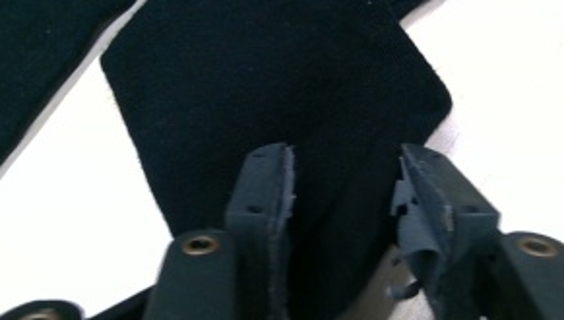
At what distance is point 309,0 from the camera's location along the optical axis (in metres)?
0.124

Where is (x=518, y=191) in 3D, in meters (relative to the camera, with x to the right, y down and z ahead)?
(0.064, 0.008, 0.110)

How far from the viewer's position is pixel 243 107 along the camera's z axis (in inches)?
4.20

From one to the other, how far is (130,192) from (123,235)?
12 millimetres

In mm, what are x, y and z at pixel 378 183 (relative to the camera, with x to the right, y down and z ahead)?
(22, 5, 95)

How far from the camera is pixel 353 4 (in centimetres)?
12.0

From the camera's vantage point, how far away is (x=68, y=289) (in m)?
0.112

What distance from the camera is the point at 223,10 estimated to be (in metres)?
0.128

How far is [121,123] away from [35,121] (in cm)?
2.7

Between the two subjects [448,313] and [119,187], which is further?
[119,187]

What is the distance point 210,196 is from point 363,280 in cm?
4.0

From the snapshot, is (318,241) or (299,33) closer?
(318,241)

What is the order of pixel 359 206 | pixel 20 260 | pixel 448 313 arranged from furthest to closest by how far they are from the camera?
pixel 20 260 > pixel 359 206 > pixel 448 313

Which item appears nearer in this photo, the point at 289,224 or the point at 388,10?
the point at 289,224

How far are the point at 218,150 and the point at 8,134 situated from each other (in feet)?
0.236

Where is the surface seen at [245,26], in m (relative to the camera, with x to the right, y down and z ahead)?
(-0.011, -0.039, 0.123)

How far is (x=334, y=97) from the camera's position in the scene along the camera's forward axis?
104 millimetres

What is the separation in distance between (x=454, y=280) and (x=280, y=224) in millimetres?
32

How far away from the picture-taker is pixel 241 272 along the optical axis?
0.072m

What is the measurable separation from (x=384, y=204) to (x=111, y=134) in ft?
0.276

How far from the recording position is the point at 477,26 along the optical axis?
0.132m

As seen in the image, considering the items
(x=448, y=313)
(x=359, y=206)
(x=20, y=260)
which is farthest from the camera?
(x=20, y=260)

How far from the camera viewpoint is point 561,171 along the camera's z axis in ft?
0.365
